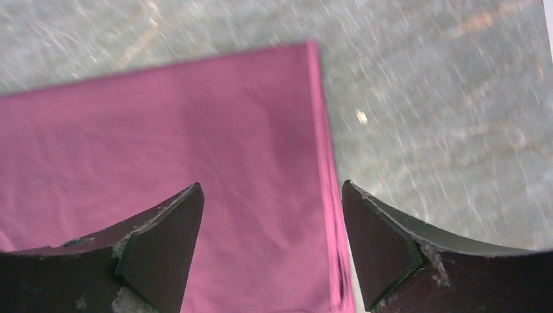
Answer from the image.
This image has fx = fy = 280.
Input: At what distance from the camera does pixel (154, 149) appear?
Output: around 0.246 meters
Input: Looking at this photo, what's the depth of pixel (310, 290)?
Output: around 0.244 meters
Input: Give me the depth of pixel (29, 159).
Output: around 0.257 meters
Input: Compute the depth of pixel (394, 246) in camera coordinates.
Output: around 0.085 meters
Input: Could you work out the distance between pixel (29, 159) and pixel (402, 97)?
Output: around 0.335 meters
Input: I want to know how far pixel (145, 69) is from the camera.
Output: around 0.242 meters
